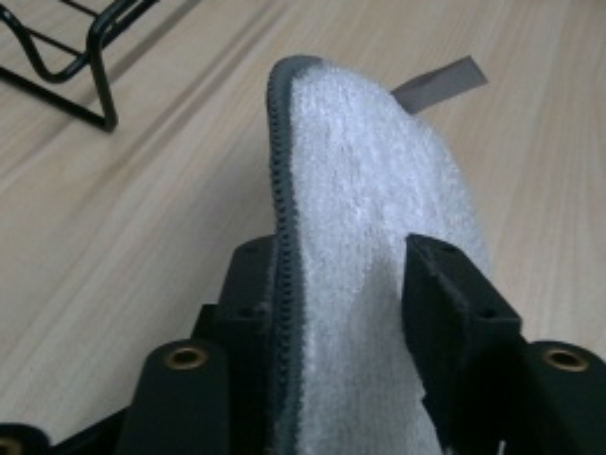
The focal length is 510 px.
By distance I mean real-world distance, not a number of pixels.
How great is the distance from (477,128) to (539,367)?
16.4 centimetres

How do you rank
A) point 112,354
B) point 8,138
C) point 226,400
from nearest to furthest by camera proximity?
point 226,400 → point 112,354 → point 8,138

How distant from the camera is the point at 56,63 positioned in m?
0.196

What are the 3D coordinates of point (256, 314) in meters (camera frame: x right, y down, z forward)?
(-0.007, 0.013, 0.076)

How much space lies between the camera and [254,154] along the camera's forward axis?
188 millimetres

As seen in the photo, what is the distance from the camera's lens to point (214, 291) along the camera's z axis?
0.515 feet

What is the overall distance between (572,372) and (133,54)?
7.72 inches

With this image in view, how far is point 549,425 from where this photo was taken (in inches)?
2.36

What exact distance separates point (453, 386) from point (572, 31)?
252mm

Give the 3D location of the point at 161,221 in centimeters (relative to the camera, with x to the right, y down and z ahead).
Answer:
(-4.7, -0.2, 16.7)

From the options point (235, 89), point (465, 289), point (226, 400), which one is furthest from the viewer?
point (235, 89)

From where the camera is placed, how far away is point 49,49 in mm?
200

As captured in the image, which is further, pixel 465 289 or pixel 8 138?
pixel 8 138

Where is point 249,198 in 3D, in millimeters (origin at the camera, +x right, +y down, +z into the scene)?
(-19, -10, 177)

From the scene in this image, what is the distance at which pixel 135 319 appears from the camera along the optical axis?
0.149 metres

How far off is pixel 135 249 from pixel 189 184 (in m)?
0.030

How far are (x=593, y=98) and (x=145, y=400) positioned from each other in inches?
9.76

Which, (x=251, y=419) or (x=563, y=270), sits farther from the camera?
(x=563, y=270)

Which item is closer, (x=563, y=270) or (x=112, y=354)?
(x=112, y=354)

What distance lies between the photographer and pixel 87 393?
136 mm

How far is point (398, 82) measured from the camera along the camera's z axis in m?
0.222

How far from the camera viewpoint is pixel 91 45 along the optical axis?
149 mm
